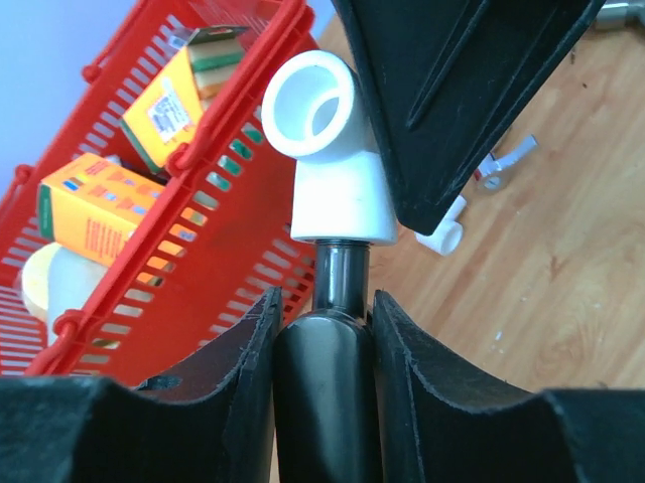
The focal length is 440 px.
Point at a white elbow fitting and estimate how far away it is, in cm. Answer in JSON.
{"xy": [311, 110], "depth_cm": 14.1}
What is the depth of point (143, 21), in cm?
50.4
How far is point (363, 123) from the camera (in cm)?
13.1
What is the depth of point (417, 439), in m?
0.08
